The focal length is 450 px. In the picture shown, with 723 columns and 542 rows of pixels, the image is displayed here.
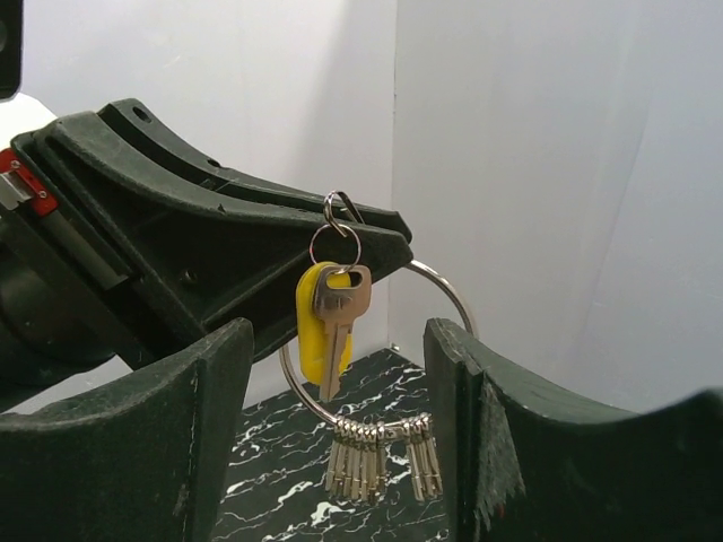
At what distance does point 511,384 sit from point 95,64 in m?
0.624

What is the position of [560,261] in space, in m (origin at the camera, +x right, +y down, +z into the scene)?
(0.297, -0.021, 0.662)

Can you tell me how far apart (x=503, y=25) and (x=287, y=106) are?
0.345 meters

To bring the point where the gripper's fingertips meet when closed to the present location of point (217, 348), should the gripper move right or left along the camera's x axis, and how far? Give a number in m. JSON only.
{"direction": "left", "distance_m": 0.027}

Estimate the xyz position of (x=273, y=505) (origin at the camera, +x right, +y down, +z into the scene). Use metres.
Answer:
(-0.116, 0.302, 0.579)

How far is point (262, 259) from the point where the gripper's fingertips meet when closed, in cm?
3.7

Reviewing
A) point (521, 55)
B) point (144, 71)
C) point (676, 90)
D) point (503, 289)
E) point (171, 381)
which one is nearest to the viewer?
point (171, 381)

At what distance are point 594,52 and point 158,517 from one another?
0.682m

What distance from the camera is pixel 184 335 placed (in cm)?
15.4

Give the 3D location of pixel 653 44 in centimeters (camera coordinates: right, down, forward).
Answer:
(34.6, -27.4, 52.2)

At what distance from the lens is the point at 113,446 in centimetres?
6.1

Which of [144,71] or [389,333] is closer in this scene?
[144,71]

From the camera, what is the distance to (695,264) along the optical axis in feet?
1.751

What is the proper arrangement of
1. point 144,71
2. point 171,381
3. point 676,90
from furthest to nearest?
point 144,71, point 676,90, point 171,381

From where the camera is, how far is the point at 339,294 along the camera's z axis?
0.160m

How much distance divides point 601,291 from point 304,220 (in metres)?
0.592

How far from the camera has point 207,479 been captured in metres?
0.099

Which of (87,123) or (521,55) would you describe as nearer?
(87,123)

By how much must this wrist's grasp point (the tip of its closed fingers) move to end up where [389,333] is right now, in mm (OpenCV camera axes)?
(68, 113, 838)

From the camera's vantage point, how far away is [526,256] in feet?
2.302

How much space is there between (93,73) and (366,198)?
474mm

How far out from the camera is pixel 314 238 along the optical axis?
0.159 meters

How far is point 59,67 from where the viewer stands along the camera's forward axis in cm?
50.5

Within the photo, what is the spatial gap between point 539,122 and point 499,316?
0.317 metres

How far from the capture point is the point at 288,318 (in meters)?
0.170

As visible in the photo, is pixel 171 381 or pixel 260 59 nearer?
pixel 171 381

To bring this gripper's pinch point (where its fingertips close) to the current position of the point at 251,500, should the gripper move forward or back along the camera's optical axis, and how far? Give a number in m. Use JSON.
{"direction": "forward", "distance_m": 0.437}
